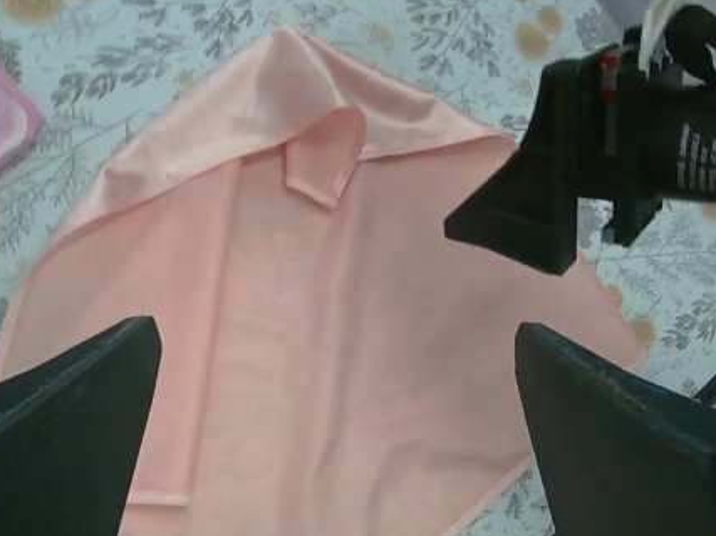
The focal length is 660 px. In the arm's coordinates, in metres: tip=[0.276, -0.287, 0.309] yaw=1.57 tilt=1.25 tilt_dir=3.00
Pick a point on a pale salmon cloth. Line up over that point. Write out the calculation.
Pale salmon cloth: at (337, 422)
Going straight down, the gripper lands at: (163, 435)
Offset right in the image ≈ 0.114 m
Offset up in the image ≈ 0.012 m
Image right, in the arm's axes = (cos(yaw), sin(yaw)) = (cos(1.57), sin(1.57)) = (0.001, 1.000)
Image up, in the arm's axes = (-sin(yaw), cos(yaw)) = (-1.000, 0.001)
Move = offset right × image right + offset up × image up = 0.114 × (0.001, 1.000) + 0.012 × (-1.000, 0.001) = (-0.012, 0.114) m
New position = tip + move = (0.276, -0.287) + (-0.012, 0.114) = (0.264, -0.173) m
Length of the move = √((-0.012)² + 0.114²) = 0.115 m
Lined up already (within 0.02 m)? 0.115 ≥ 0.02, so no
